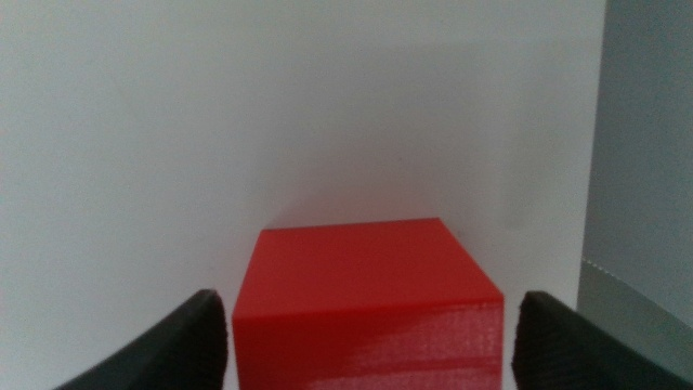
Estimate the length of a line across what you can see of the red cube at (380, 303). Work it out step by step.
True size ≈ 5.2 cm
Opposite edges: (236, 303), (504, 303)
Size in the image = 504 - 236 = 268 px
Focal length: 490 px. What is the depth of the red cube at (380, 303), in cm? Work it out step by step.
Distance from the camera = focal length * true size / size in the image = 490 * 5.2 / 268 = 9.5 cm
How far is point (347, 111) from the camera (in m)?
0.136
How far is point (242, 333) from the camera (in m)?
0.091
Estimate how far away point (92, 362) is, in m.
0.146
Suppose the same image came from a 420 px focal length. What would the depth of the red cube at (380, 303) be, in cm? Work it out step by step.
Distance from the camera = focal length * true size / size in the image = 420 * 5.2 / 268 = 8.1 cm
